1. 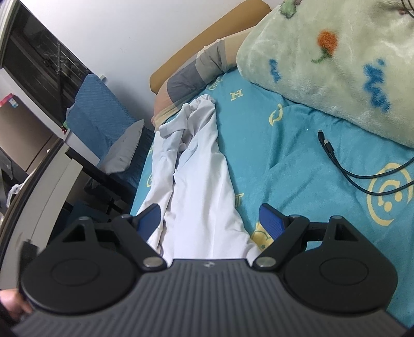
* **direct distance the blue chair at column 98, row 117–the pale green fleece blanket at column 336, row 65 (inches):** 55.7
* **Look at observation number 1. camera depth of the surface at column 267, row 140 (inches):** 14.2
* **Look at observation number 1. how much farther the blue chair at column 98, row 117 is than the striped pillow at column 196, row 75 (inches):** 18.0
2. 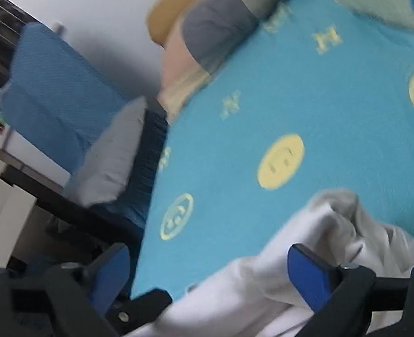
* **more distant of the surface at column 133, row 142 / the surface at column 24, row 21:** surface at column 24, row 21
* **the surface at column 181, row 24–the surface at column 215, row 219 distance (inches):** 21.0
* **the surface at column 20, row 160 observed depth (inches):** 74.5
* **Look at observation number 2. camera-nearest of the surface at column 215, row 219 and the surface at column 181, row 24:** surface at column 215, row 219
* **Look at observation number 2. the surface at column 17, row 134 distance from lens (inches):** 69.4
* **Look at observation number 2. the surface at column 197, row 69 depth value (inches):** 29.1
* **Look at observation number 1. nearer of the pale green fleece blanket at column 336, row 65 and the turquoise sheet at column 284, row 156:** pale green fleece blanket
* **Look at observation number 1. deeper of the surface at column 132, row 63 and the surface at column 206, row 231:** surface at column 132, row 63
